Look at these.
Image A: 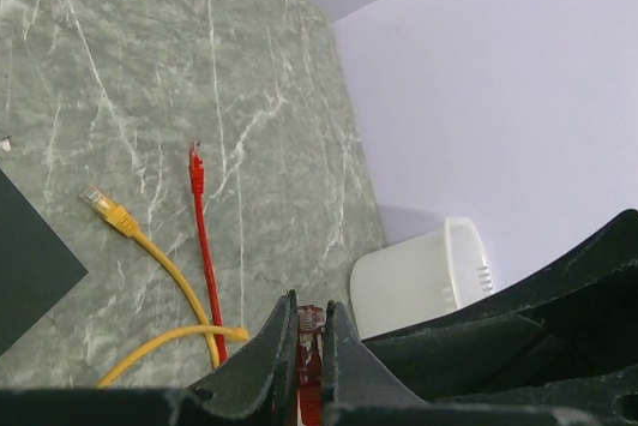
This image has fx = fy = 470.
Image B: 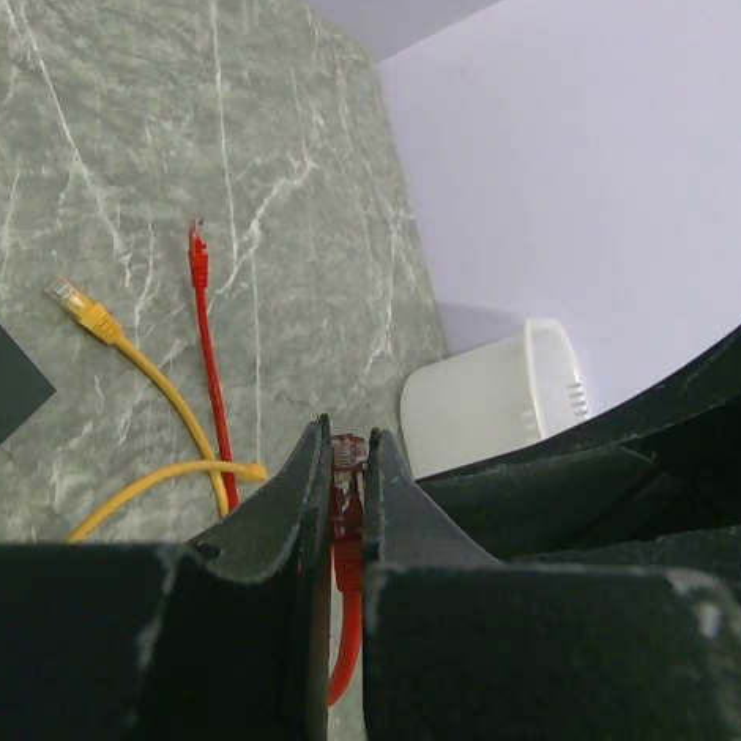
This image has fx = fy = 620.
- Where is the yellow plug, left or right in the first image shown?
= left
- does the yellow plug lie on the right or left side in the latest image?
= left
